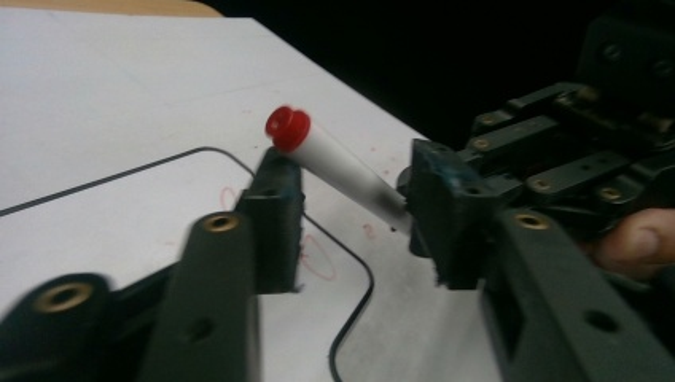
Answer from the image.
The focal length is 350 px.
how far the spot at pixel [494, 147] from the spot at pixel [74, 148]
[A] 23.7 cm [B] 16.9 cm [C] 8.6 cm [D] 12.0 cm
A
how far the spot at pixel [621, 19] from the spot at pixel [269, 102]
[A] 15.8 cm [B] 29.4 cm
B
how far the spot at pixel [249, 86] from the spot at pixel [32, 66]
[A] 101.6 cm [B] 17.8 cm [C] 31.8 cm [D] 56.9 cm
B
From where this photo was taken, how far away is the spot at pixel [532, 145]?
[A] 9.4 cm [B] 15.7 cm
B
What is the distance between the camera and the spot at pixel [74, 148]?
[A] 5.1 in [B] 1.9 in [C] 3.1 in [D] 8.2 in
D
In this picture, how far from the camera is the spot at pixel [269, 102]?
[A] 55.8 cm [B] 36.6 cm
B
